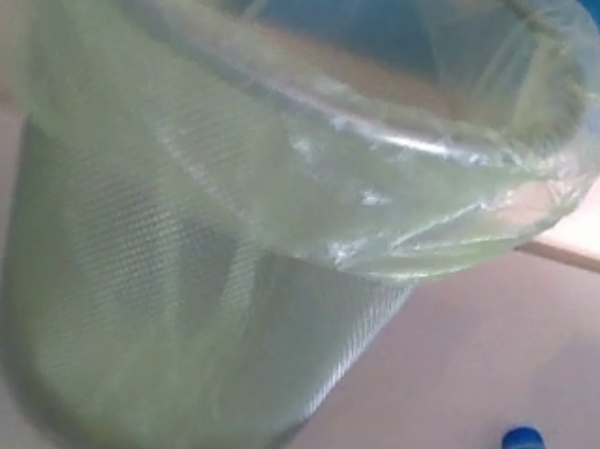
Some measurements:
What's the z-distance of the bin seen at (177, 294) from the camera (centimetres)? I'd estimate 32.3 cm.
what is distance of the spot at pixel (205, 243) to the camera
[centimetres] I'd estimate 29.5 cm.
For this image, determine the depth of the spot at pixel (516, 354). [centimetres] Roughly 62.8 cm.
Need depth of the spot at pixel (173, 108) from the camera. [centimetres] Depth: 24.7 cm.
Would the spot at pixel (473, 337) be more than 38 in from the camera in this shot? No.
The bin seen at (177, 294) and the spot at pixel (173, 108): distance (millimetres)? It's about 103 mm.
